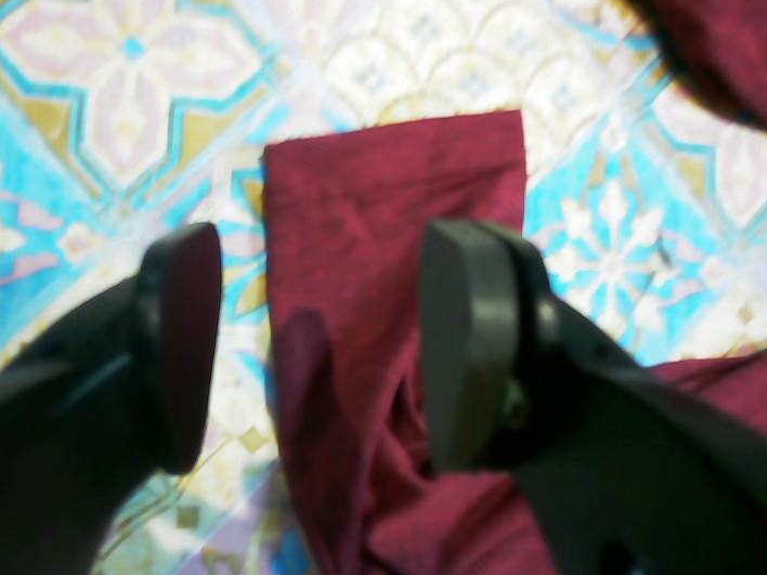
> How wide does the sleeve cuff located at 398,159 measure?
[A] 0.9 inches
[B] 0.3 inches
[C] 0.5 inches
A
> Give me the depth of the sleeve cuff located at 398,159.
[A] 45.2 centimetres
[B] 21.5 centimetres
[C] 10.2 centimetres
B
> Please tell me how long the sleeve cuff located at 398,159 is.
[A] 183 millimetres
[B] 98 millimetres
B
